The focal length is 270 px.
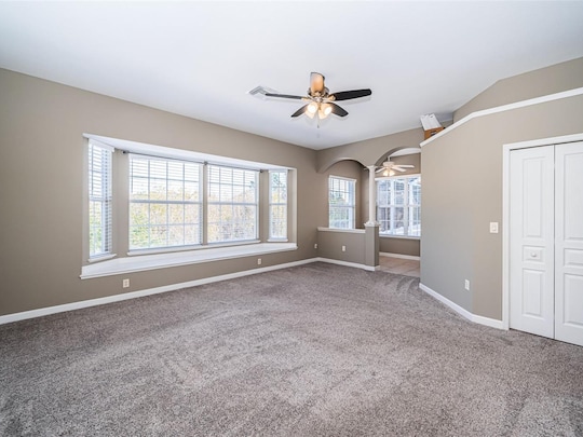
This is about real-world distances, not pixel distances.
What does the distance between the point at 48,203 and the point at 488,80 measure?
224 inches

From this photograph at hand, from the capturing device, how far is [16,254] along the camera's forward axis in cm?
339

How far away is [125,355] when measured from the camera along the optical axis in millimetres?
2578

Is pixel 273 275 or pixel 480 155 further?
pixel 273 275

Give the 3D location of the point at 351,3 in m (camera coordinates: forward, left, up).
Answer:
(2.11, -0.47, 1.68)

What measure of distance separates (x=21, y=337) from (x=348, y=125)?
526 centimetres

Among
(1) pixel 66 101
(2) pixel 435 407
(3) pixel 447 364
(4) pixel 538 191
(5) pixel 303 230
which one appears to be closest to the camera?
(2) pixel 435 407

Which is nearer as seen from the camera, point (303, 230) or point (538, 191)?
point (538, 191)

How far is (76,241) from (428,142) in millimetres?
5301

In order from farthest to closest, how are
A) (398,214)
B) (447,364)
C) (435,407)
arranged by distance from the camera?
1. (398,214)
2. (447,364)
3. (435,407)

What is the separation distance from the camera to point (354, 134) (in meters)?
5.59

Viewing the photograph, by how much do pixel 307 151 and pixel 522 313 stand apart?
17.1 ft

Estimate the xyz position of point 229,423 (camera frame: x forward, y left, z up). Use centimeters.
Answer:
(172, 38, -128)

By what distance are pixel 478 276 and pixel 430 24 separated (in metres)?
2.76

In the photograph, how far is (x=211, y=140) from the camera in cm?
504

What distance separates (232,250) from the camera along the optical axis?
5797 mm

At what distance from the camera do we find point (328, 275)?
5.57 meters

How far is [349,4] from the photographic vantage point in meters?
2.13

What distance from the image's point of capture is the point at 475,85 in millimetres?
3397

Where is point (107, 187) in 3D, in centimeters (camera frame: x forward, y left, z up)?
(446, 288, 49)

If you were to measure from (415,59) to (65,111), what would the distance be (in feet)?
14.1

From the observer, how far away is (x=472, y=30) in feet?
7.80

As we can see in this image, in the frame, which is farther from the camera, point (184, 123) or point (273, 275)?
point (273, 275)
